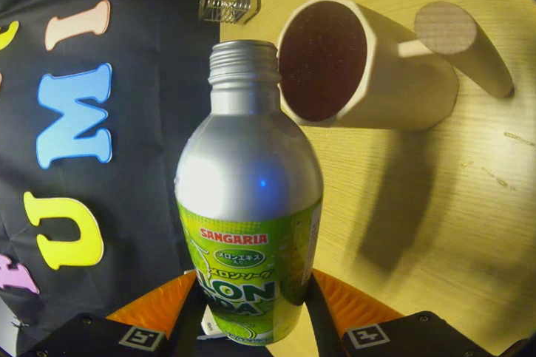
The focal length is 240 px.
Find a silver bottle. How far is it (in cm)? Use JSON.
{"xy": [247, 182], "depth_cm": 8.0}
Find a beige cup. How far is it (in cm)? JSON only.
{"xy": [401, 99], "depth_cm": 10.7}
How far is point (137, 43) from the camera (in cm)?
60.0
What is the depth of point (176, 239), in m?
0.749
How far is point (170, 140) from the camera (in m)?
0.699
